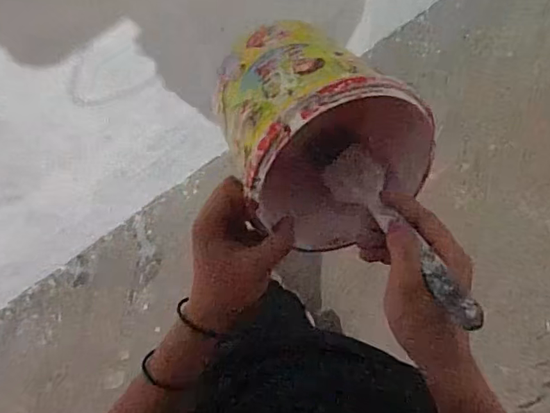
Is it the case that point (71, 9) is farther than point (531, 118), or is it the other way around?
point (531, 118)

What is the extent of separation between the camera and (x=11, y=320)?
1638 millimetres

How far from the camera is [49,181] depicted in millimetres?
1036

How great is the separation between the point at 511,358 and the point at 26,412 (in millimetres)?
1612

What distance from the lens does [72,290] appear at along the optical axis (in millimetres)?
1638

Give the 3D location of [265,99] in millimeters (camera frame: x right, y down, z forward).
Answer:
(-8, -86, 404)

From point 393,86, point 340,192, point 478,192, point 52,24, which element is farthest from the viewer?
point 478,192

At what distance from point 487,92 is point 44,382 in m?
1.766

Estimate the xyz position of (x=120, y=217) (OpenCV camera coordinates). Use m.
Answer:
(-0.494, 0.036, 1.594)

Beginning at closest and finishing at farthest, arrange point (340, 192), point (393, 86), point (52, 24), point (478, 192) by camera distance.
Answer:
1. point (393, 86)
2. point (340, 192)
3. point (52, 24)
4. point (478, 192)

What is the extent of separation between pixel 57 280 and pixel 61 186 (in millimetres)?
659

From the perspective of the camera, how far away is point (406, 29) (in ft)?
5.152

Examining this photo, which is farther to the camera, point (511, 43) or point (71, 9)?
point (511, 43)

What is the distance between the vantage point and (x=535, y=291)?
61.98 inches

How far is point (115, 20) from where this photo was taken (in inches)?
29.27

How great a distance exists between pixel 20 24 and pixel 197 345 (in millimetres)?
477

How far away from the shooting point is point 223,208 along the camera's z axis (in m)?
0.417

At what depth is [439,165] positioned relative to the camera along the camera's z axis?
5.204 feet

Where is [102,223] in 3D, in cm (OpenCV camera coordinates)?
(-54.4, 5.3, 157.4)

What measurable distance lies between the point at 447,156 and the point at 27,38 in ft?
4.242

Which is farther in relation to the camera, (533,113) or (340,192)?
(533,113)

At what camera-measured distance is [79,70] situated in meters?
0.740

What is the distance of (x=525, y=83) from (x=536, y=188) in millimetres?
343
